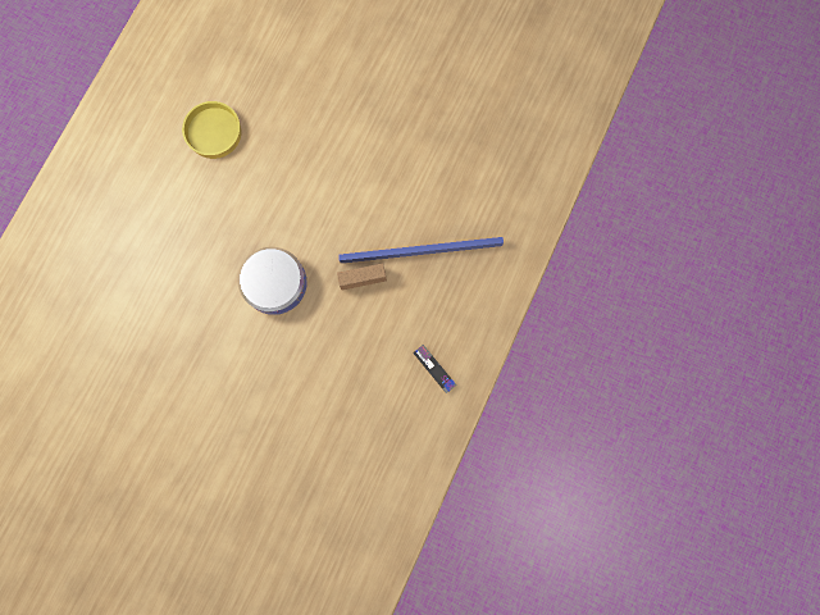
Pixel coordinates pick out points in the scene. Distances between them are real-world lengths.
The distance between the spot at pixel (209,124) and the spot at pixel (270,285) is 25 cm.
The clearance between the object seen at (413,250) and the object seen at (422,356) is 12 cm.
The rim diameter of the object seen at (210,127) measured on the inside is 7 cm.
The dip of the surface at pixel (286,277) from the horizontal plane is 0 degrees.
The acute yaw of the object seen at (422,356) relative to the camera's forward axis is 39 degrees.
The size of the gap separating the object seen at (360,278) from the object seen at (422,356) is 10 cm.
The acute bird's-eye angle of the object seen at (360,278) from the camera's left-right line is 12 degrees.
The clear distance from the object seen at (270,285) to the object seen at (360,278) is 4 cm.
